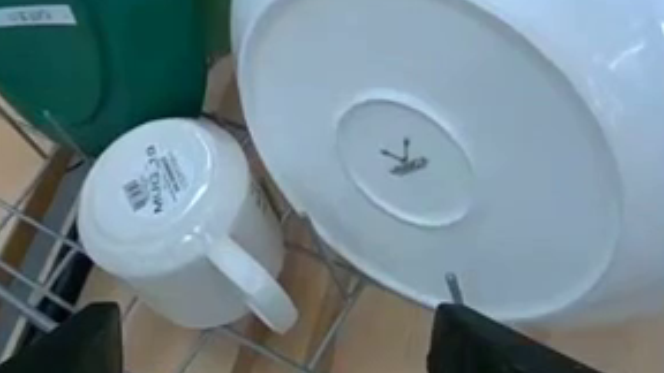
Need the closer of point column 453, row 54 and point column 86, row 33 to the camera.
Point column 453, row 54
How much more distant than point column 448, row 56 is point column 17, row 160? [mm]
330 mm
Need depth of point column 582, row 155 from the camera. [mm]
282 mm
What's the straight distance from point column 319, row 309 over to point column 605, row 97? [mm]
265 mm
